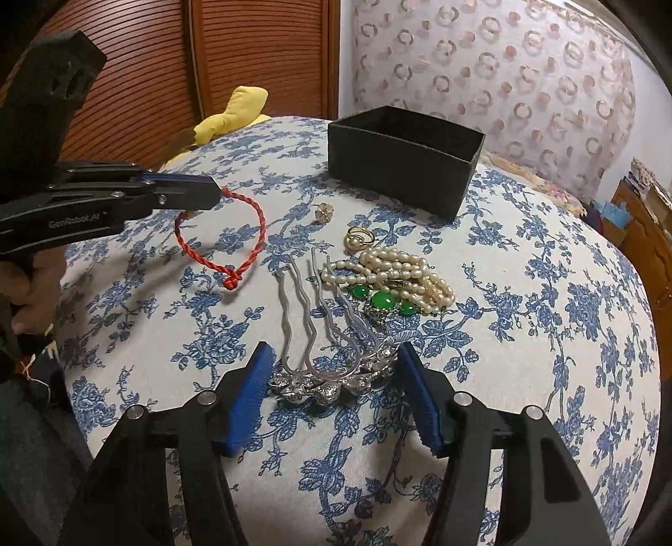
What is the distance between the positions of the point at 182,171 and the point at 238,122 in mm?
392

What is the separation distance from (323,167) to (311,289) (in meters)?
0.165

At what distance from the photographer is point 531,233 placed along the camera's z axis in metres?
0.197

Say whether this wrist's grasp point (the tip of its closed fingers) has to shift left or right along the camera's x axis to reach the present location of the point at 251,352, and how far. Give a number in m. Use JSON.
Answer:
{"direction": "left", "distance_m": 0.045}

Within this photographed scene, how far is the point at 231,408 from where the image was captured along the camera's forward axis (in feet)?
0.231

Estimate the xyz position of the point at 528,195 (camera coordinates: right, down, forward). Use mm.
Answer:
(245, -111, 246)

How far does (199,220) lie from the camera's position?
8.00 inches

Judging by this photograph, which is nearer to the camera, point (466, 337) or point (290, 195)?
point (466, 337)

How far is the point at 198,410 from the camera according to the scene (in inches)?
2.59

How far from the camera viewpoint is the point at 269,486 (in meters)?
0.086

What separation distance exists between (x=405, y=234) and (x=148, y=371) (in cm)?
19.9

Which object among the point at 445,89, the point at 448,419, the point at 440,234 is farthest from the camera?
the point at 445,89

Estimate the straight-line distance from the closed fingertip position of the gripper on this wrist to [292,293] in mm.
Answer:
47

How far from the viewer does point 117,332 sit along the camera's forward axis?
131 mm

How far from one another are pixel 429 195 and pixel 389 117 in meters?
0.152

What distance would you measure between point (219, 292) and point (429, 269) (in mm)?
138

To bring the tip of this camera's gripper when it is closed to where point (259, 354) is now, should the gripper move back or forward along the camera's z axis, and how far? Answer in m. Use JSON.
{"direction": "back", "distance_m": 0.025}

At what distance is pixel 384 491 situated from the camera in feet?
0.278

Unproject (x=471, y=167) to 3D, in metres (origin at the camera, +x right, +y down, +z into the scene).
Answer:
(0.099, -0.084, 0.155)

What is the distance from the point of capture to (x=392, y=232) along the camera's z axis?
18.9 centimetres

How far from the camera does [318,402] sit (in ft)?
0.349

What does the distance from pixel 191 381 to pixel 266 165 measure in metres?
0.240

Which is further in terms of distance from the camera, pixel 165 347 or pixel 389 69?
pixel 389 69

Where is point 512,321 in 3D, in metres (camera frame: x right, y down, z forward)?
(0.115, 0.025, 0.138)

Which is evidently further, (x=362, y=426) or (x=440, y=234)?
(x=440, y=234)

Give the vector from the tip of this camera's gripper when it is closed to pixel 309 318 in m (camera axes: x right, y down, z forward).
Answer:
(-0.015, -0.017, 0.013)

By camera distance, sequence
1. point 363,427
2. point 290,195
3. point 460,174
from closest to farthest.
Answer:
1. point 363,427
2. point 460,174
3. point 290,195
